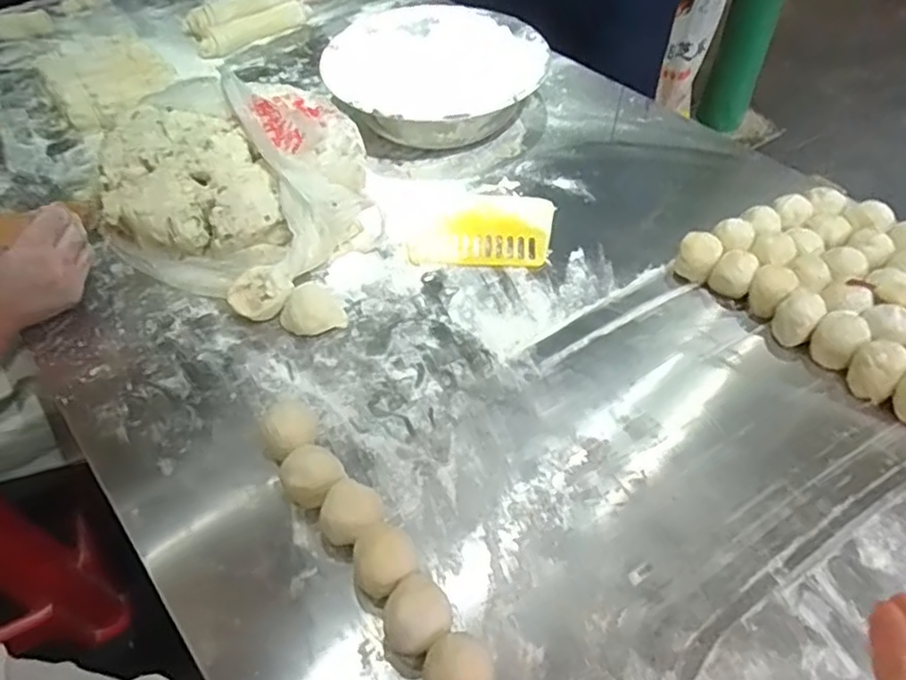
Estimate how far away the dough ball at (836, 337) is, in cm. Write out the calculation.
Edge pixels: (859, 315), (816, 363)
Actual span ≈ 5.9 cm
Span in the image = √((859 - 816)² + (363 - 315)²) = 64 px
Focal length ≈ 640 px
Distance from the camera = focal length × actual span / span in the image = 640 × 5.9 / 64 = 59.0 cm
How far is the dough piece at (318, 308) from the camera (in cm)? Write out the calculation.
Edge pixels: (279, 315), (347, 316)
Actual span ≈ 6.7 cm
Span in the image = √((347 - 279)² + (316 - 315)²) = 68 px
Distance from the camera = focal length × actual span / span in the image = 640 × 6.7 / 68 = 63.1 cm
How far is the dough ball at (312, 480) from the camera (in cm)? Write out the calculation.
Edge pixels: (329, 450), (289, 499)
Actual span ≈ 4.9 cm
Span in the image = √((329 - 289)² + (499 - 450)²) = 63 px
Distance from the camera = focal length × actual span / span in the image = 640 × 4.9 / 63 = 49.8 cm
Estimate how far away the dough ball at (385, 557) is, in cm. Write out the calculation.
Edge pixels: (380, 523), (380, 600)
Actual span ≈ 5.5 cm
Span in the image = 600 - 523 = 77 px
Distance from the camera = focal length × actual span / span in the image = 640 × 5.5 / 77 = 45.7 cm
